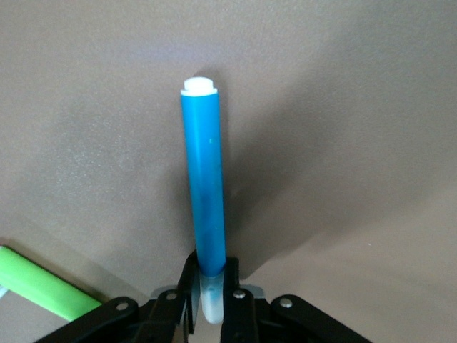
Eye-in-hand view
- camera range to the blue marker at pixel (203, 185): 12.3cm
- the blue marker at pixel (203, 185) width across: 1.4cm
